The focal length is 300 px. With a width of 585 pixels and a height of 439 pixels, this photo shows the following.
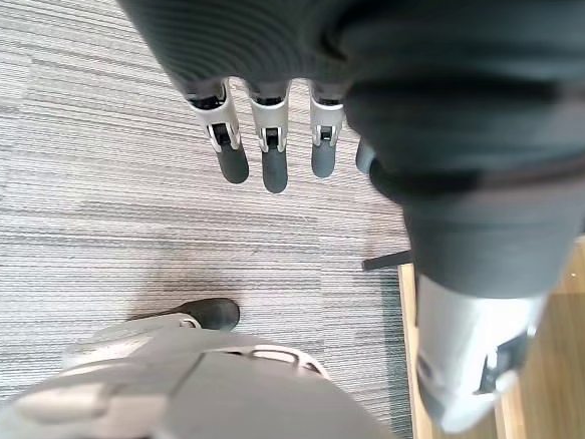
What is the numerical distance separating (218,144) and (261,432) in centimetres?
12.0

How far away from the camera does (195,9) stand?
6.4 centimetres

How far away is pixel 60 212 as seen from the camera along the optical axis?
0.50 meters

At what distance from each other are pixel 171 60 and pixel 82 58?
649 mm

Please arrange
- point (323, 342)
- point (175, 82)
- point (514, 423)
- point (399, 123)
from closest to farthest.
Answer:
1. point (399, 123)
2. point (175, 82)
3. point (514, 423)
4. point (323, 342)

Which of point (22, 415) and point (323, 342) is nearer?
point (22, 415)

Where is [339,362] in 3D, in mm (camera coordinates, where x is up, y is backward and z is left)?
(-283, -594, -93)

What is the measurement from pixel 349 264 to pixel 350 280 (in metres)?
0.03

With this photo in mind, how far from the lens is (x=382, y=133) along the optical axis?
62mm

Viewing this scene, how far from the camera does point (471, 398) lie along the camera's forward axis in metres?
0.07

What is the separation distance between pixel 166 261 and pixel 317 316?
306mm

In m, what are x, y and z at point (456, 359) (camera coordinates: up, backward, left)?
(-0.033, -0.072, -0.039)

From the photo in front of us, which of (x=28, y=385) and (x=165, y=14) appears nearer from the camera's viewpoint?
(x=165, y=14)

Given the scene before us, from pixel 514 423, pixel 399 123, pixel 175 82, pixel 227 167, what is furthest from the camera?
pixel 514 423

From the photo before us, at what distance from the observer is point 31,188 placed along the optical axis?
0.49 meters

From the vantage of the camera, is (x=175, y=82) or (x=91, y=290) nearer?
(x=175, y=82)

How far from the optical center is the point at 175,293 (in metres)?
0.53

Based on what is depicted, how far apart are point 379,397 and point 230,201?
1.620 feet

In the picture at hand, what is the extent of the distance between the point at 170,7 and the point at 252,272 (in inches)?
21.10

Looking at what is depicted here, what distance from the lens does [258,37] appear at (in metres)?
0.07

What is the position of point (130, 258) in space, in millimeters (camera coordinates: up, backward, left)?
(-66, -515, 275)

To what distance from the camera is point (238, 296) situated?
560 mm

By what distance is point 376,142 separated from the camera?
0.07 meters
